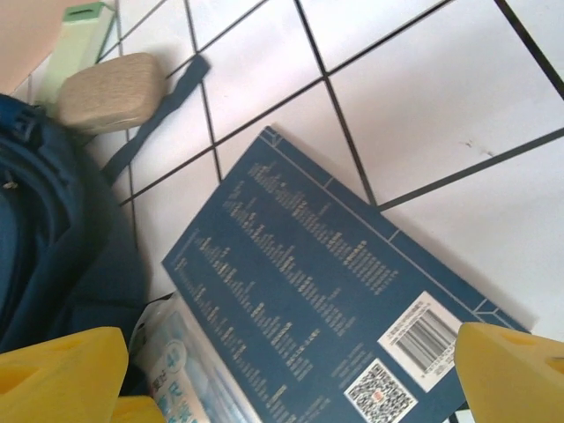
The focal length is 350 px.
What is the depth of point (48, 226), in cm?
25.9
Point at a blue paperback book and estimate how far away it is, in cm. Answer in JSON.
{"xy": [331, 317], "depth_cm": 18.0}
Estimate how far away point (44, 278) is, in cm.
23.3
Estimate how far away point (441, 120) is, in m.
0.185
